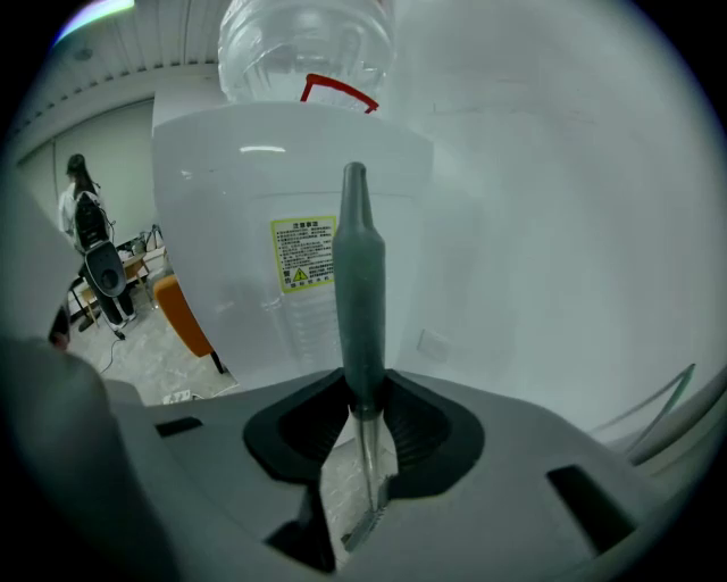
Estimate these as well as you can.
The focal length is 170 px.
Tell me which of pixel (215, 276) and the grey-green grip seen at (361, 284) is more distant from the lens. pixel (215, 276)
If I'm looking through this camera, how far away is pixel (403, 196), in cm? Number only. 18.5
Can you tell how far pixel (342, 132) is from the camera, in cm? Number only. 11.7
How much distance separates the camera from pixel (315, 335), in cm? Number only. 20.7
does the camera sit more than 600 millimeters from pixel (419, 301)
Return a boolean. false
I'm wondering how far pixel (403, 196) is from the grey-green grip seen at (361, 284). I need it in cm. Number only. 16.1
